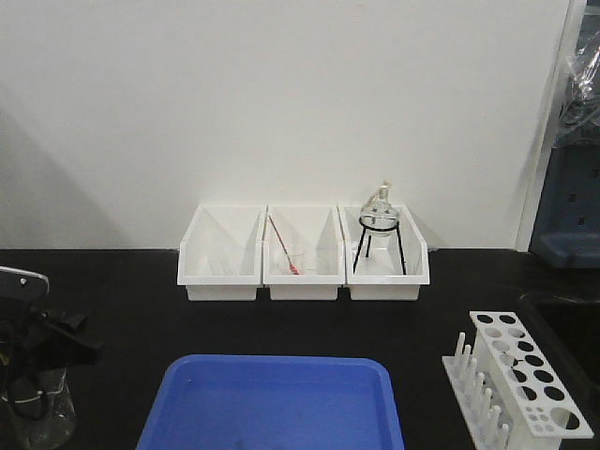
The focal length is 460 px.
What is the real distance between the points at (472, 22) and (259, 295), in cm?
67.4
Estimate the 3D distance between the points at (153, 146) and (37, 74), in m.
0.26
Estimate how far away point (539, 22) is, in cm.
88.2
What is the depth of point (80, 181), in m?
1.03
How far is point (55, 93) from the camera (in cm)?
94.1
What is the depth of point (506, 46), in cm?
90.9
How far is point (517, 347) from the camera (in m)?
0.64
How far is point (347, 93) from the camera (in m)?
0.94
